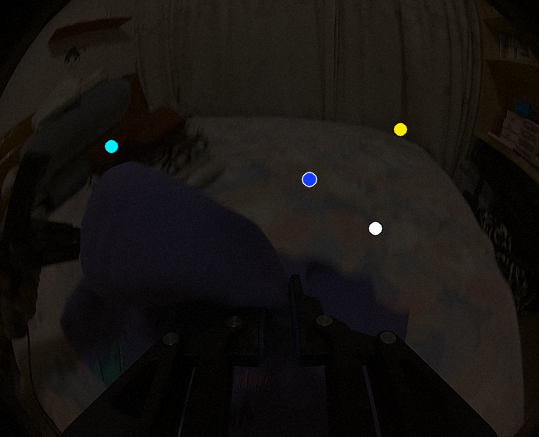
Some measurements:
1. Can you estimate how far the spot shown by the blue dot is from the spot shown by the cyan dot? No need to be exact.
21 inches
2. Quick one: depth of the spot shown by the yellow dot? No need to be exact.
41 inches
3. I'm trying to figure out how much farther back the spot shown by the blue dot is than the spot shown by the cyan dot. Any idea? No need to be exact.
8 inches
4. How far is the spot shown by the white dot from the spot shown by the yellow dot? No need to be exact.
42 inches
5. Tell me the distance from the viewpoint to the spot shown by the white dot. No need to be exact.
16 inches
